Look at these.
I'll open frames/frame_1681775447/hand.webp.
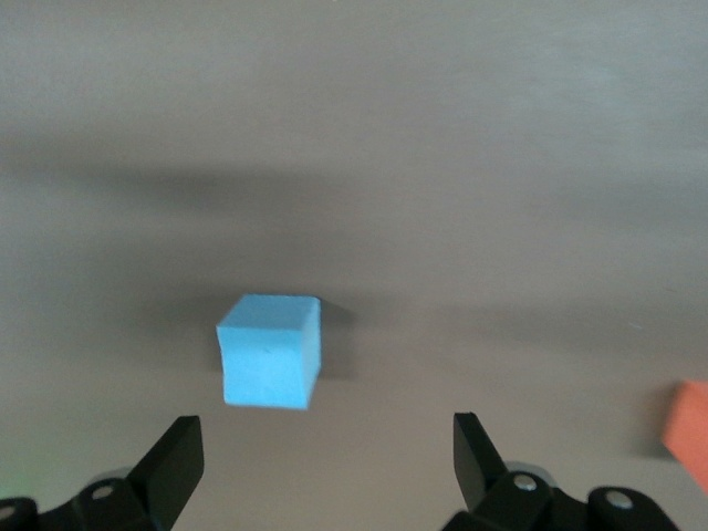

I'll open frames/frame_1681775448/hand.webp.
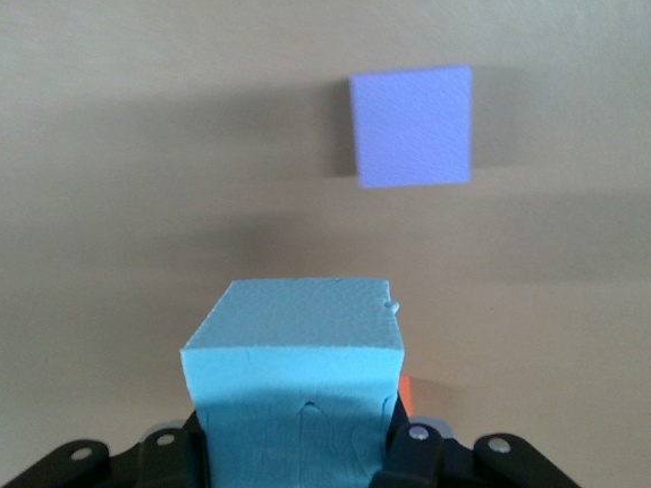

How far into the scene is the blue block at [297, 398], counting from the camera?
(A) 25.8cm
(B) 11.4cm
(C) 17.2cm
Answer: (B)
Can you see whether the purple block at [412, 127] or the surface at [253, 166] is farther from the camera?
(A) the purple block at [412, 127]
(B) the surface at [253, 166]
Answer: (B)
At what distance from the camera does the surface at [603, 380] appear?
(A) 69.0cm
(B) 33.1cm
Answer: (B)
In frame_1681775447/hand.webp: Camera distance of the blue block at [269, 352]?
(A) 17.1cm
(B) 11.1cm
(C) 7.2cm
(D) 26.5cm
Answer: (D)
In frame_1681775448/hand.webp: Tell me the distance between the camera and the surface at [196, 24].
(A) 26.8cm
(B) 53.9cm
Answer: (A)
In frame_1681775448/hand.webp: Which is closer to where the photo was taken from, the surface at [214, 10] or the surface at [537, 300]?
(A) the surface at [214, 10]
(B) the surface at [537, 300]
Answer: (A)
